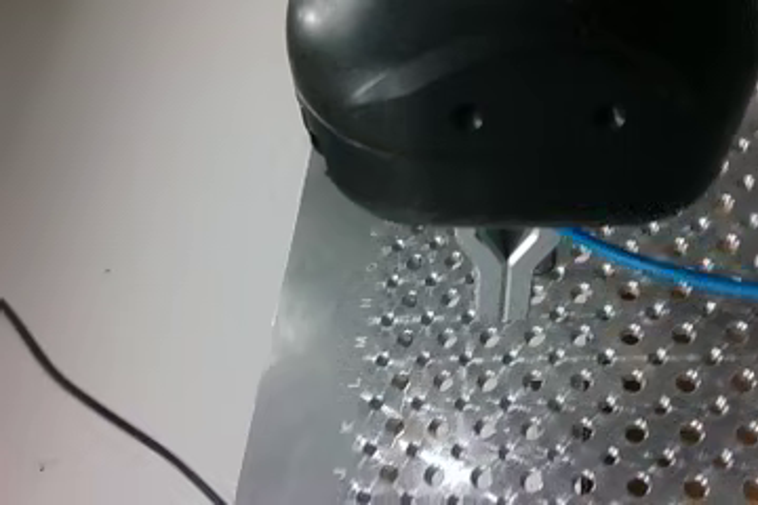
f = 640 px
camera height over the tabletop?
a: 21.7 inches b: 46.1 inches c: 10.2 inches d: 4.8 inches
c
